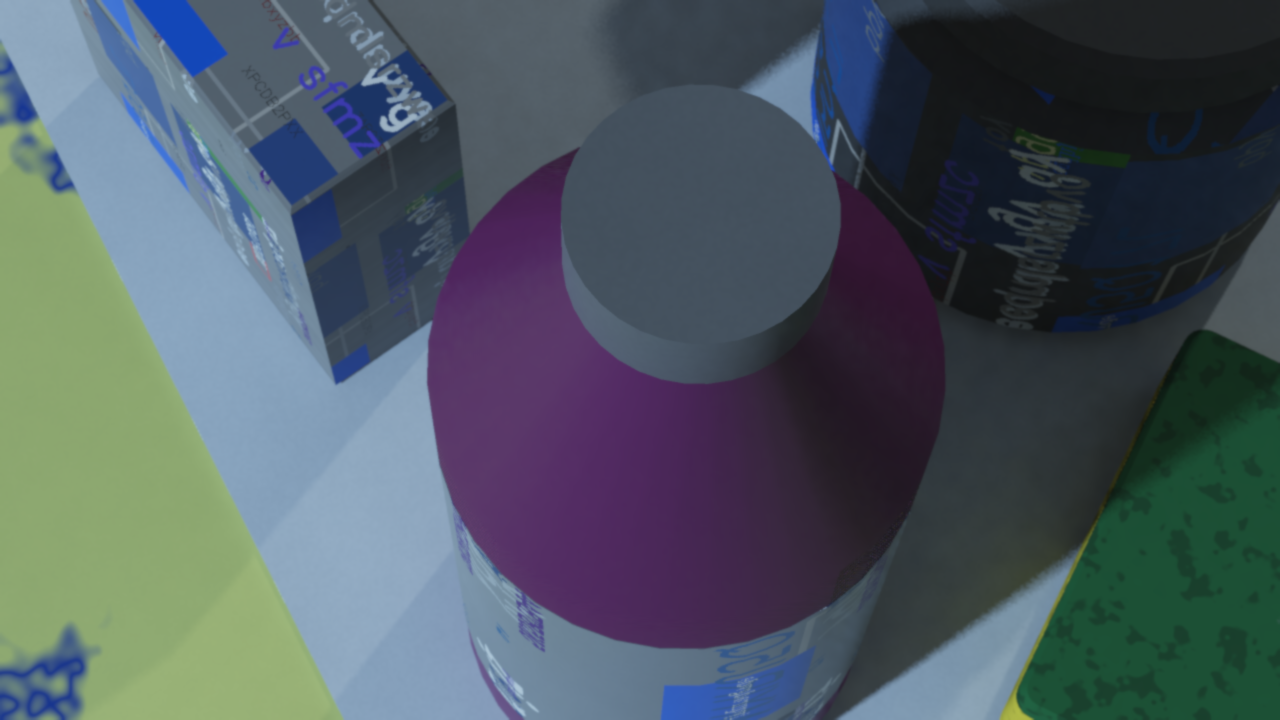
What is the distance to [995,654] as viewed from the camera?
45.7 cm

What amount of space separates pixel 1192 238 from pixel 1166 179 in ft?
0.101

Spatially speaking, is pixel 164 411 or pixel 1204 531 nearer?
pixel 1204 531

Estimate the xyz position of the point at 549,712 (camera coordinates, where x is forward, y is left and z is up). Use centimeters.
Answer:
(41.7, 1.3, -5.2)

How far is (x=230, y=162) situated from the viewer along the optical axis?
41.7 cm

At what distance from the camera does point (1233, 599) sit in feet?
1.421

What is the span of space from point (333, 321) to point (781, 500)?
131 millimetres

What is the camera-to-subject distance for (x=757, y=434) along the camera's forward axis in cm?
32.4

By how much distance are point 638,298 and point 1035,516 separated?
0.178 meters

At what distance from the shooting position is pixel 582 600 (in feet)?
1.129

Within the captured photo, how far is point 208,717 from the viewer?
1.483 ft

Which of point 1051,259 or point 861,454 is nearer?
point 861,454

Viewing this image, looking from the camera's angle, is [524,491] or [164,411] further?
[164,411]

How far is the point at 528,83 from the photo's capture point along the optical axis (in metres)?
0.488

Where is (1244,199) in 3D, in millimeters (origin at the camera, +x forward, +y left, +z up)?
(430, -91, 24)

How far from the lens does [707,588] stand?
1.109 feet

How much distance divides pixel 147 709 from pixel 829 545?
155 mm
